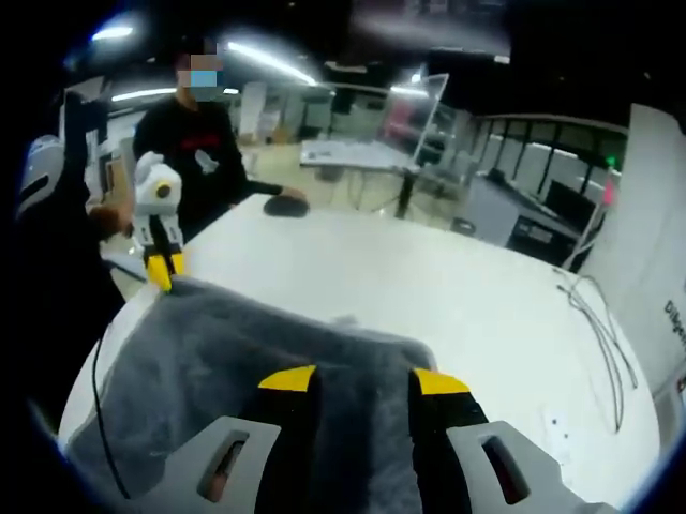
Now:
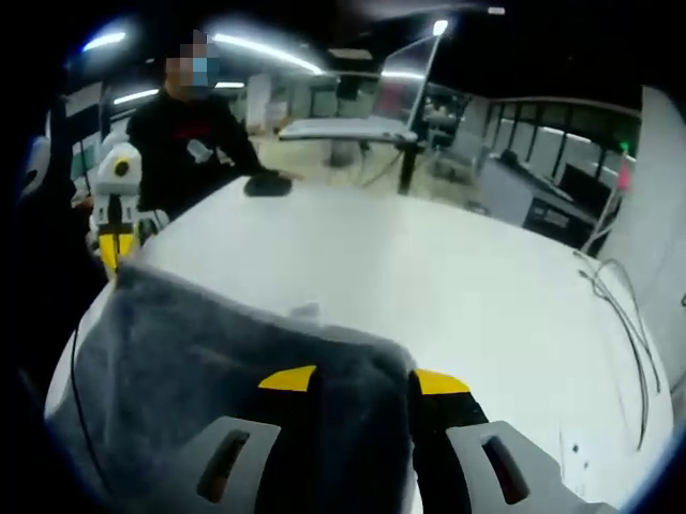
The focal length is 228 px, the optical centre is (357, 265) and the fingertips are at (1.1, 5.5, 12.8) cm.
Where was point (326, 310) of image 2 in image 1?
[359, 318]
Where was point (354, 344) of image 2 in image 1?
[388, 342]
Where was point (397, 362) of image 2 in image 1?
[421, 355]
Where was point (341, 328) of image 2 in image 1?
[374, 331]
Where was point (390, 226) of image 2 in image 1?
[397, 249]
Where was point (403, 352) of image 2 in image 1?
[426, 349]
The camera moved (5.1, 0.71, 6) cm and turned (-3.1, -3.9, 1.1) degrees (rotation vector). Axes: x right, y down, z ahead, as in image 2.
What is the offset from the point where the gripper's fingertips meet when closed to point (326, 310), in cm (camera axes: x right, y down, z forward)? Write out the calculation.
Same point in image 1: (359, 318)
Lens distortion: small
With the camera's turn undone = (359, 318) rotated by (3.1, 3.9, -1.1) degrees = (375, 305)
Parallax in x = 375 - 326 = 49 px
Pixels from centre = 375 - 357 = 18 px
Depth = (focal length * move right - pixels from centre * move ahead) / parallax = (228 * 5.1 - 18 * 6) / 49 = (1162.8 - 108) / 49 = 1054.8 / 49 = 21.5 cm
Right of the camera = (x - centre x) * depth / focal length = (326 - 357) * 21.5 / 228 = -2.9 cm
Down from the camera = (y - centre y) * depth / focal length = (310 - 265) * 21.5 / 228 = 4.2 cm
Offset = (right, down, depth) - fingertips = (-2.9, 4.2, 21.5) - (1.1, 5.5, 12.8) = (-4.0, -1.3, 8.7) cm
Is that point where the fingertips would close? no
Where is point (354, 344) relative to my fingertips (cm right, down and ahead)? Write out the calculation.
Same point in image 1: (388, 342)
Lens distortion: small
With the camera's turn undone = (388, 342) rotated by (3.1, 3.9, -1.1) degrees = (405, 329)
Parallax in x = 405 - 354 = 51 px
Pixels from centre = 405 - 357 = 48 px
Depth = (focal length * move right - pixels from centre * move ahead) / parallax = (228 * 5.1 - 48 * 6) / 51 = (1162.8 - 288) / 51 = 874.8 / 51 = 17.2 cm
Right of the camera ~ -0.2 cm
Down from the camera ~ 6.1 cm
Offset = (right, down, depth) - fingertips = (-0.2, 6.1, 17.2) - (1.1, 5.5, 12.8) = (-1.3, 0.6, 4.4) cm
Is that point where the fingertips would close? no
